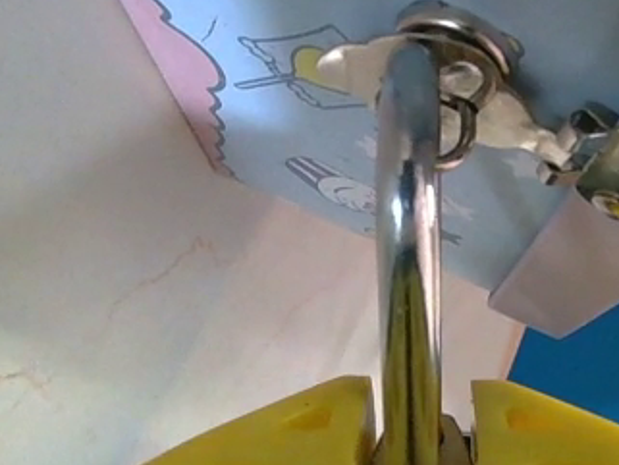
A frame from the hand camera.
Input: If you measured from the camera, how much farther would the point at (33, 371) be than the point at (81, 70)? Use m. Leave out the unit.
Output: 0.025
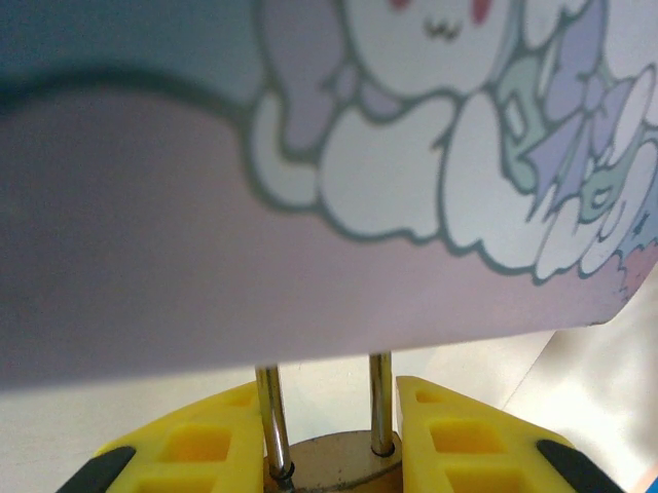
Input: If you measured from the camera, how much farther would the point at (412, 357) be than the point at (147, 161)? Use m. Leave out the unit.
Output: 0.181
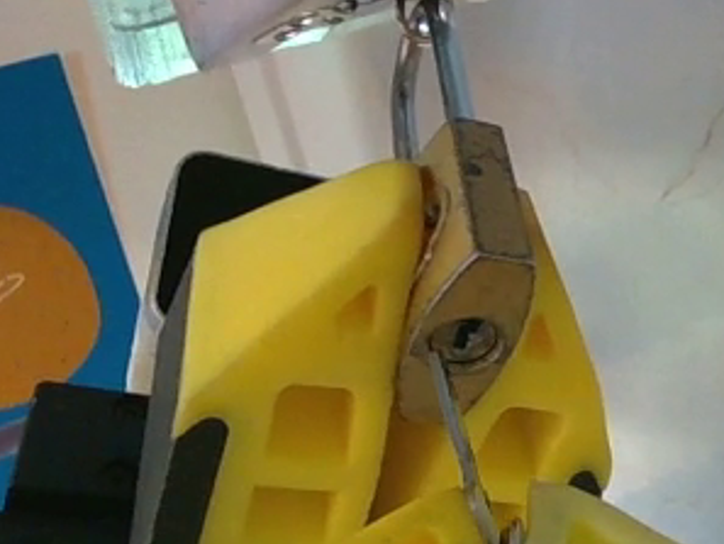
Input: If you measured from the camera, how much farther would the point at (274, 57) be than the point at (576, 389)? Use m. Leave out the unit.
Output: 0.469
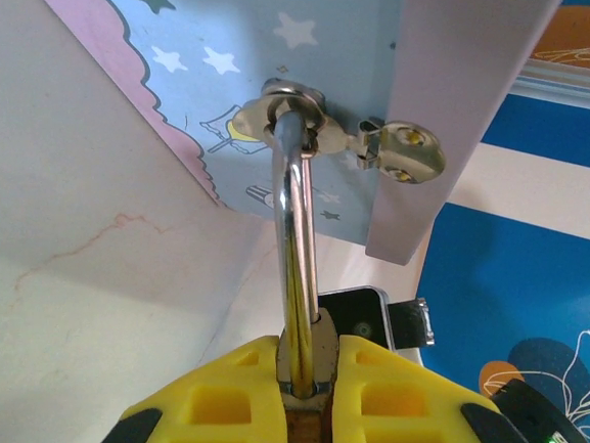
Input: If you measured from the camera, how much farther would the point at (148, 200) be than the point at (265, 362)? Use m. Leave out the unit.
Output: 0.034
